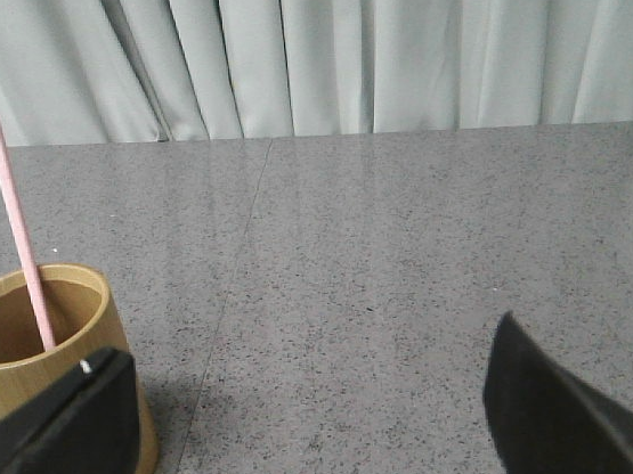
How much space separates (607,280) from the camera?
1.562 feet

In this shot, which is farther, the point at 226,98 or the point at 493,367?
the point at 226,98

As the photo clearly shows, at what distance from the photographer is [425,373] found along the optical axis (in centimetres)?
40.4

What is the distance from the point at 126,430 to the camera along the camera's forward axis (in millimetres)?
109

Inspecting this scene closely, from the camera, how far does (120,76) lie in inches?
28.59

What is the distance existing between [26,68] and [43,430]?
0.775 meters

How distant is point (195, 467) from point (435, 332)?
7.89 inches

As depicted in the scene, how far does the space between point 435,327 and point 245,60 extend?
43.7 cm

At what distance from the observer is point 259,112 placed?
0.748 metres

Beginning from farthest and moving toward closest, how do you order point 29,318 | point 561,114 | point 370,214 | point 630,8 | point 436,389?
point 561,114 > point 630,8 > point 370,214 > point 436,389 > point 29,318

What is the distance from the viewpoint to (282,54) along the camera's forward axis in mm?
705

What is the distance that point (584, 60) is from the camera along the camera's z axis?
2.293 feet

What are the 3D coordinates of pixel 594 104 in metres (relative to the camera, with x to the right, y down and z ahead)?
(0.349, -0.167, 0.723)

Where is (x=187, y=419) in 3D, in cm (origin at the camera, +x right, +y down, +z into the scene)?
(-8.7, 12.4, 38.1)

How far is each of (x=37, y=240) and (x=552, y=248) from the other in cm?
50.9

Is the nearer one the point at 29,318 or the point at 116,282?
the point at 29,318

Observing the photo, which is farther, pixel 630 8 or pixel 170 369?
pixel 630 8

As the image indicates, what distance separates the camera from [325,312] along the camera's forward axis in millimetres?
463

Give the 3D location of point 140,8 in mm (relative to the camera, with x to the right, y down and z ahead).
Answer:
(-212, -276, 672)

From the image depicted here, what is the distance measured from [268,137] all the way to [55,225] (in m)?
0.299

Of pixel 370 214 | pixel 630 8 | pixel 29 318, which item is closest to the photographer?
pixel 29 318

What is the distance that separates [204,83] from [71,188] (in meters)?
0.215

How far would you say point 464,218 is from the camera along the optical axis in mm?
569
